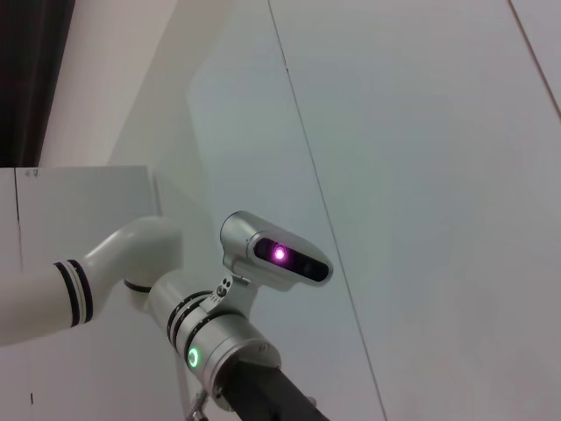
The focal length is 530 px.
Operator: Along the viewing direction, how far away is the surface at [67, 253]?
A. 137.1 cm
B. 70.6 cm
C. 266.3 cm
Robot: A.
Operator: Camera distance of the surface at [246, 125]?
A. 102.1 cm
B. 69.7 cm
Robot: A.
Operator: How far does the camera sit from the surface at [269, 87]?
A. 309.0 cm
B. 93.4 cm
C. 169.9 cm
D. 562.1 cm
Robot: B.
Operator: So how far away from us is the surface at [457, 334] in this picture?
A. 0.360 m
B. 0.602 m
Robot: B.
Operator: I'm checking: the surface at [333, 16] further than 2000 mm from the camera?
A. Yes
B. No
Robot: B.
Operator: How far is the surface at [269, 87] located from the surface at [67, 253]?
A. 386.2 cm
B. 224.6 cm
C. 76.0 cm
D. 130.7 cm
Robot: C.
